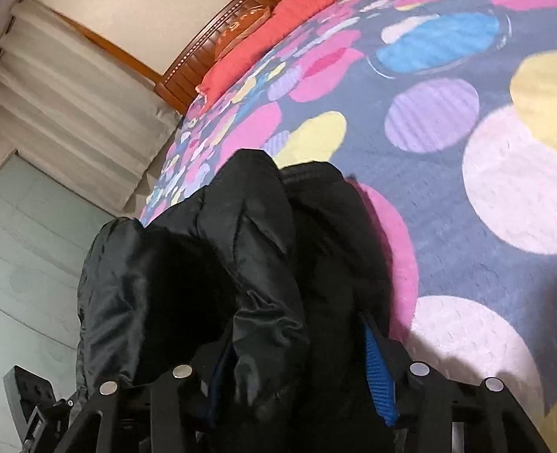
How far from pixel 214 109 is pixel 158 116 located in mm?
893

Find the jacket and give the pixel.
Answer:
[221,266]

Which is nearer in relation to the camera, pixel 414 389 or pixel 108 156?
pixel 414 389

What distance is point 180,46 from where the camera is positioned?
1332 millimetres

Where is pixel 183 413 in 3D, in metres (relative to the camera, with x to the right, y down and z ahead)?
(-0.027, 0.049, 0.055)

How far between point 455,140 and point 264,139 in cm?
24.3

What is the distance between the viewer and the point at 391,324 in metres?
0.104

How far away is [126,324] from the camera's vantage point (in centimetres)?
10.1

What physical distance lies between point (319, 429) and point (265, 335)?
46 millimetres

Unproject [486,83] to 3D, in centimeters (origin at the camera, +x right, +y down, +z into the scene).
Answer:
(12.8, -9.8, 11.1)

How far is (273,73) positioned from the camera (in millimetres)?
532

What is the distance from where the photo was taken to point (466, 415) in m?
0.048

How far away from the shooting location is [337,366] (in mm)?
90

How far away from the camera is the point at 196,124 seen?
1168 mm

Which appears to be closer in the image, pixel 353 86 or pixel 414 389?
pixel 414 389

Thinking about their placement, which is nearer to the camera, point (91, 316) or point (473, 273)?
point (473, 273)

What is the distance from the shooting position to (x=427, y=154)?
13.0 cm
